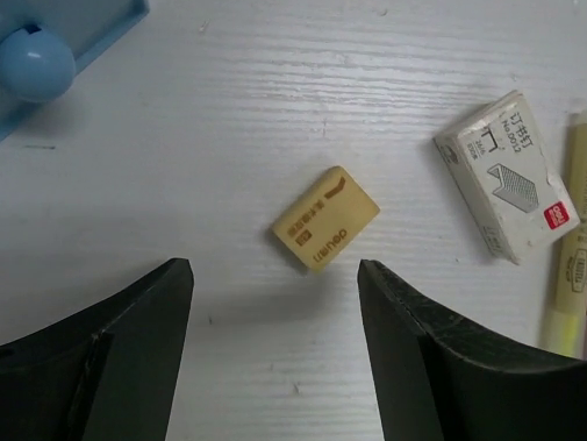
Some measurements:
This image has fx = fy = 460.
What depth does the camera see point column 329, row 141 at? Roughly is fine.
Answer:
around 16 cm
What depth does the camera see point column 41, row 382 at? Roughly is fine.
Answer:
around 6 cm
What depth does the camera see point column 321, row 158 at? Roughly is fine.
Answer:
around 16 cm
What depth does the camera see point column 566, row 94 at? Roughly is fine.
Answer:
around 18 cm
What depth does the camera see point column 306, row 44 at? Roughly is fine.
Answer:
around 16 cm
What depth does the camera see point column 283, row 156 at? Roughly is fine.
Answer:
around 16 cm
